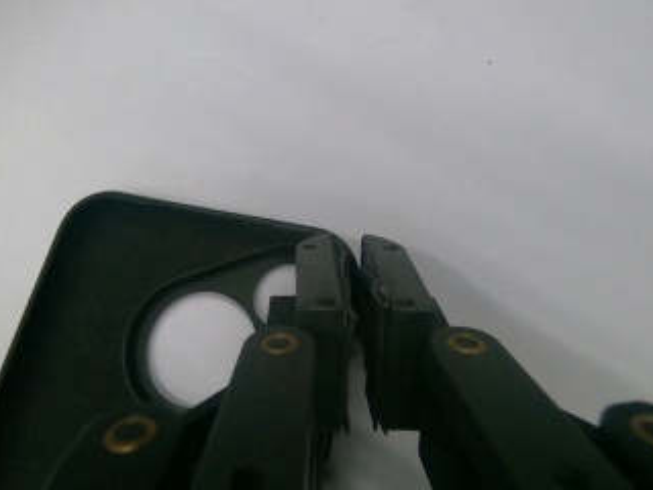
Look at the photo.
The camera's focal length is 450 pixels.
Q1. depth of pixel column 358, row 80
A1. about 138 mm

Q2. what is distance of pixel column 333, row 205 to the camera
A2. about 125 mm

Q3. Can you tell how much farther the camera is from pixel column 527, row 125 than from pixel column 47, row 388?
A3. about 29 mm

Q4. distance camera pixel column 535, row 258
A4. about 117 mm

